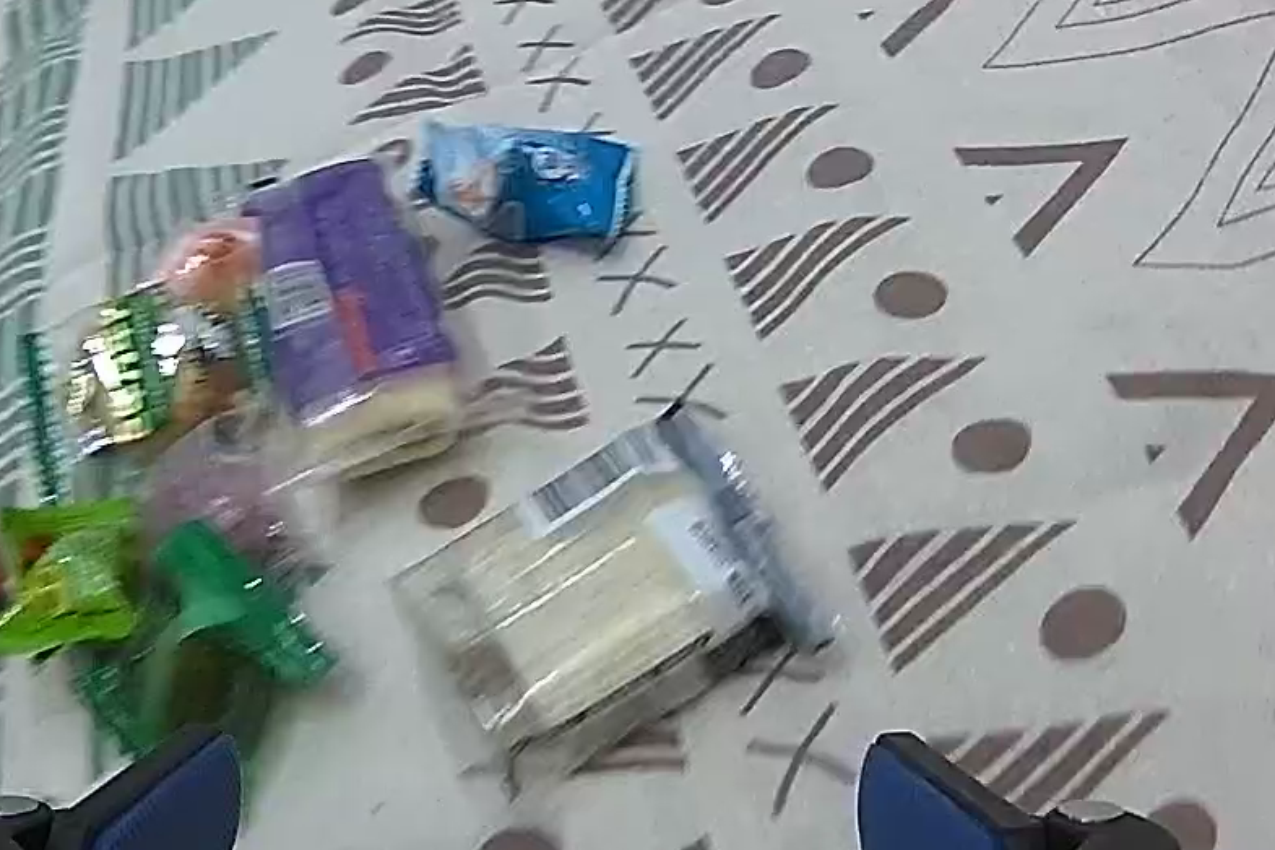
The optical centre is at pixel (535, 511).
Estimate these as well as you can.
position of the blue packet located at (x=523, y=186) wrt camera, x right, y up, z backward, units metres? [-0.005, 0.069, -0.314]
